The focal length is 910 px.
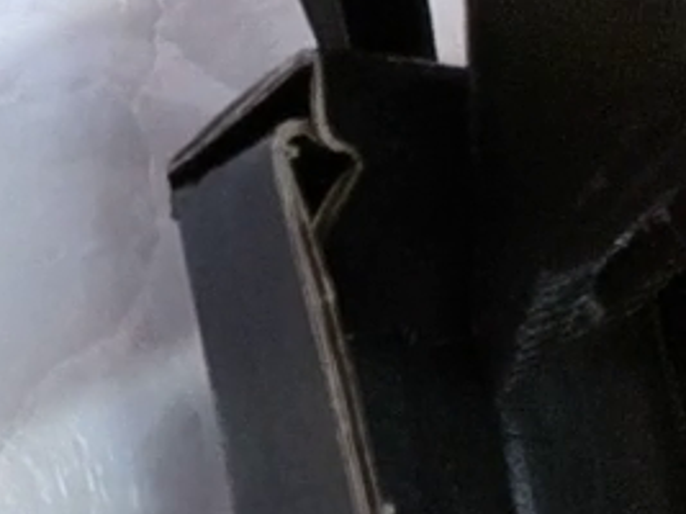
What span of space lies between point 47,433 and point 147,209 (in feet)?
0.104

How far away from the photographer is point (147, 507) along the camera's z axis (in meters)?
0.106

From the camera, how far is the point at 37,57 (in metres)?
0.119

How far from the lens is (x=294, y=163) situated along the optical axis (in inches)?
2.85

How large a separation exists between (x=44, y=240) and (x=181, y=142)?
23 mm

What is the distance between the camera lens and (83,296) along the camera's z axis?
0.365 feet

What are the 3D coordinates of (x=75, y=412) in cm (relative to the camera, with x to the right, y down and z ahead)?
(-3.3, 1.9, 10.7)

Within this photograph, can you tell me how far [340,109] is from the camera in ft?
0.252

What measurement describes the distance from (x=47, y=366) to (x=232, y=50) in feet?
0.169

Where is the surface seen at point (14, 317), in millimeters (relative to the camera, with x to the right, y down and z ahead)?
(-41, 7, 108)

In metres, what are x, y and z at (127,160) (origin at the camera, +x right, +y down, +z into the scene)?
(-0.028, -0.013, 0.118)

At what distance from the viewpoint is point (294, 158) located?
0.238 feet

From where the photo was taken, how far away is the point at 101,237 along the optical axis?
114 mm

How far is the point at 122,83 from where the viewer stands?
121 millimetres

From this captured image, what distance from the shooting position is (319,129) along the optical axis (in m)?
0.073
